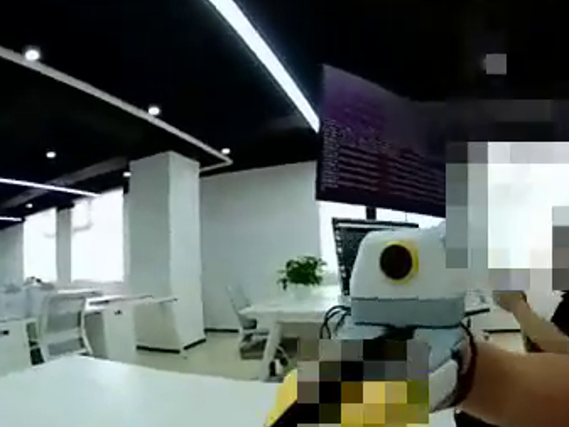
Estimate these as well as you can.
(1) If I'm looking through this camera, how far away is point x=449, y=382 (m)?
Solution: About 0.177 metres.
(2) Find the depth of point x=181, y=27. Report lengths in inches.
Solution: Depth: 95.9 inches.
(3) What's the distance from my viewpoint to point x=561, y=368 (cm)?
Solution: Looks like 26.0 centimetres.
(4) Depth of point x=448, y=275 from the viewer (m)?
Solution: Its depth is about 0.211 metres.
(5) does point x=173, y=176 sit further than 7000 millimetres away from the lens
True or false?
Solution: false
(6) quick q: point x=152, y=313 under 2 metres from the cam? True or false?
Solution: false
